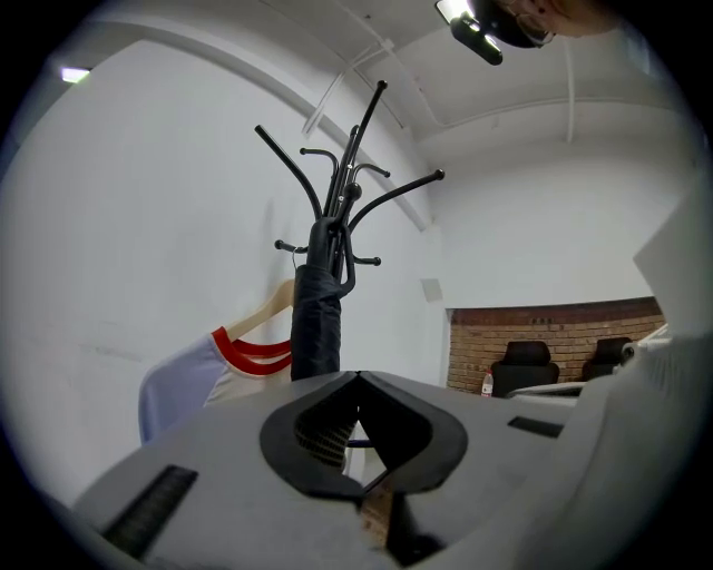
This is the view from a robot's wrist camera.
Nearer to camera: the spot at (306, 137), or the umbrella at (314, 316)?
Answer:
The umbrella at (314, 316).
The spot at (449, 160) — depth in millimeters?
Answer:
1694 mm.
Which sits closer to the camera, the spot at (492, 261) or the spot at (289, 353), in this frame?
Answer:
The spot at (289, 353).
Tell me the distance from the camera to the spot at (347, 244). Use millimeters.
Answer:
239 mm.
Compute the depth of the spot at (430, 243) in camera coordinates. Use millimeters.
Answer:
1551 mm.
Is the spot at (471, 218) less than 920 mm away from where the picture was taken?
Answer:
No.
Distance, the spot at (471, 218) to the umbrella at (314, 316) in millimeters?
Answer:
1864 mm.
